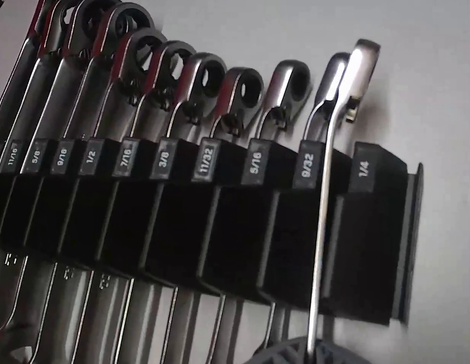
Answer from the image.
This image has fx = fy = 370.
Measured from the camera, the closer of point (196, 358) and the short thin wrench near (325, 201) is the short thin wrench near (325, 201).
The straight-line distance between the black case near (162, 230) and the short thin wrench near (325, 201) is 56 millimetres.
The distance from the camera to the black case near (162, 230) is 129 millimetres.
